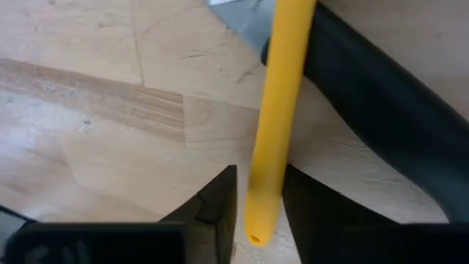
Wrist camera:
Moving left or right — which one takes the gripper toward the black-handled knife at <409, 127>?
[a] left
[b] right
b
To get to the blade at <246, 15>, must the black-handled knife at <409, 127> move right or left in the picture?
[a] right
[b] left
b
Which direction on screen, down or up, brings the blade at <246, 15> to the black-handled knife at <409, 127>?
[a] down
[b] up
a
